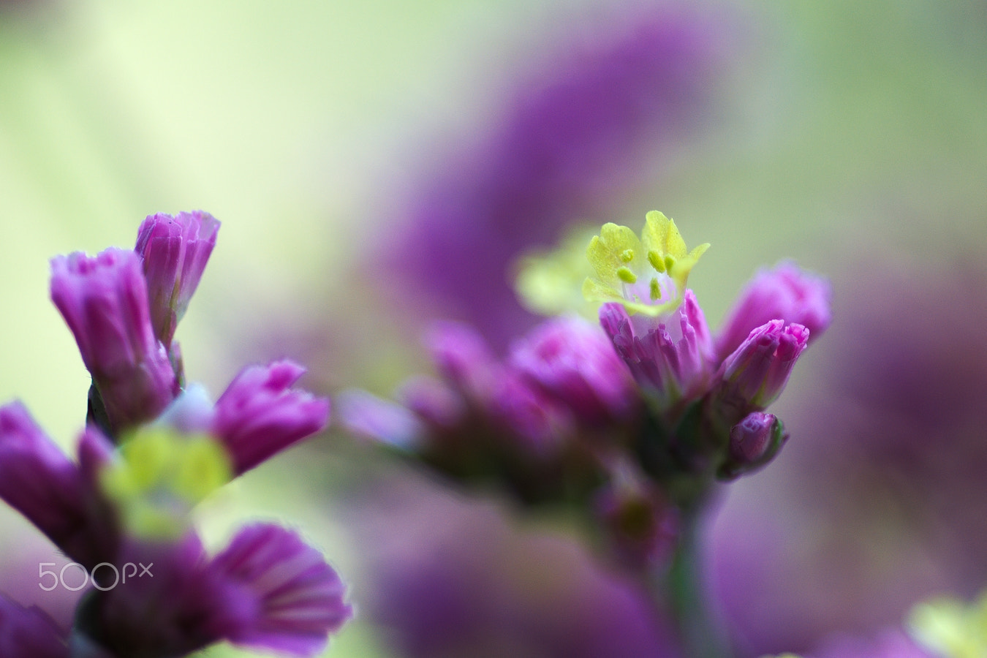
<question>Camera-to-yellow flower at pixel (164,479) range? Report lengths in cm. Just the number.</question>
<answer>7.4</answer>
